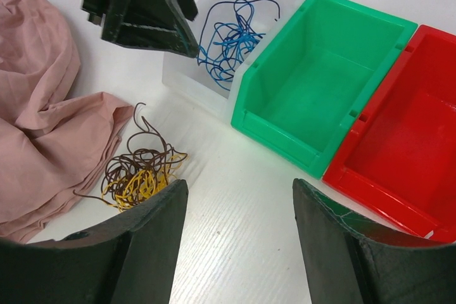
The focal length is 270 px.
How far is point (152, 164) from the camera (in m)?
0.314
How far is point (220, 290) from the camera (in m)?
0.287
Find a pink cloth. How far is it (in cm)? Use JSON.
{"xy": [47, 139], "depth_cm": 38.2}
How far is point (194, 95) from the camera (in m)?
0.345
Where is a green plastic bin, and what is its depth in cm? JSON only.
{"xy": [312, 78], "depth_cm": 35.9}
